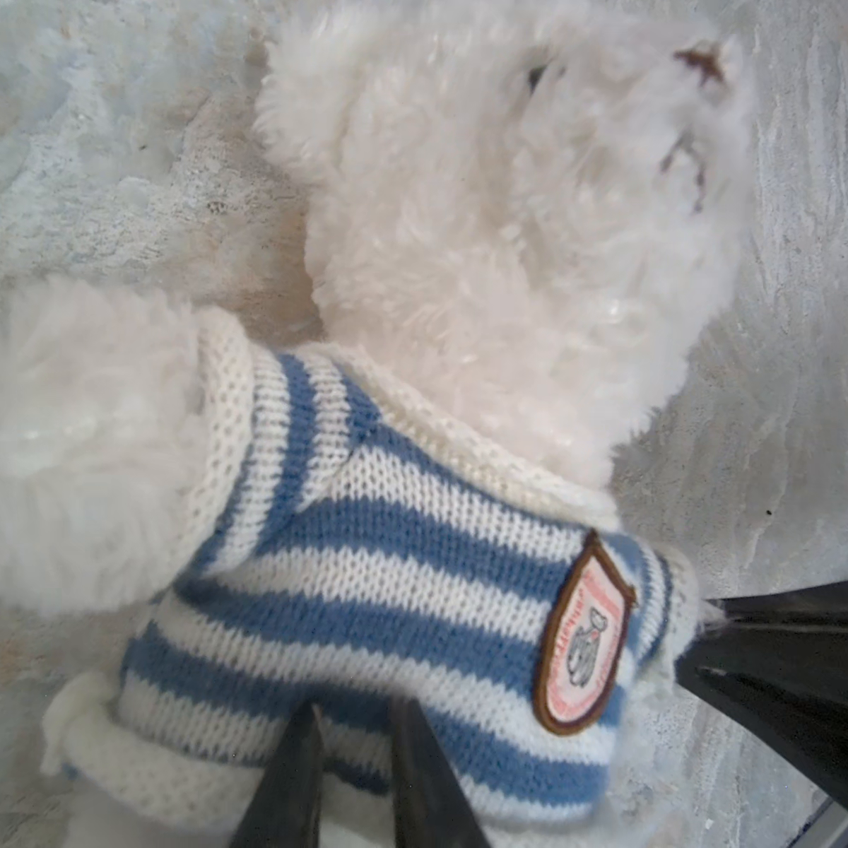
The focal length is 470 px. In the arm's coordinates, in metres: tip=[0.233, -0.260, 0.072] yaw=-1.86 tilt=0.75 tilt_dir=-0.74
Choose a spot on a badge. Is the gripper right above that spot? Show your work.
Badge: at (588, 620)
Going straight down, the gripper lands at: (350, 726)
Gap right in the picture ≈ 0.050 m
Gap up in the picture ≈ 0.018 m
Picture right, in the arm's axes = (cos(yaw), sin(yaw)) = (cos(-1.86), sin(-1.86)) = (-0.285, -0.958)
Picture up, in the arm's axes = (-sin(yaw), cos(yaw)) = (0.958, -0.285)
Move = gap right · picture right + gap up · picture up = 0.050 · (-0.285, -0.958) + 0.018 · (0.958, -0.285) = (0.003, -0.053) m
Goal = tip + move = (0.233, -0.260) + (0.003, -0.053) = (0.236, -0.313) m
Length of the move = √(0.003² + (-0.053)²) = 0.053 m
Lined up (within 0.02 m)? 0.053 ≥ 0.02, so no
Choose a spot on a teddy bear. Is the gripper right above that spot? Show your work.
Teddy bear: at (343, 504)
Going straight down, the gripper lands at: (350, 726)
Gap right in the picture ≈ -0.006 m
Gap up in the picture ≈ 0.040 m
Picture right, in the arm's axes = (cos(yaw), sin(yaw)) = (cos(-1.86), sin(-1.86)) = (-0.285, -0.958)
Picture up, in the arm's axes = (-sin(yaw), cos(yaw)) = (0.958, -0.285)
Move = gap right · picture right + gap up · picture up = -0.006 · (-0.285, -0.958) + 0.040 · (0.958, -0.285) = (0.040, -0.006) m
Goal = tip + move = (0.233, -0.260) + (0.040, -0.006) = (0.273, -0.266) m
Length of the move = √(0.040² + (-0.006)²) = 0.040 m
Lined up (within 0.02 m)? 0.040 ≥ 0.02, so no
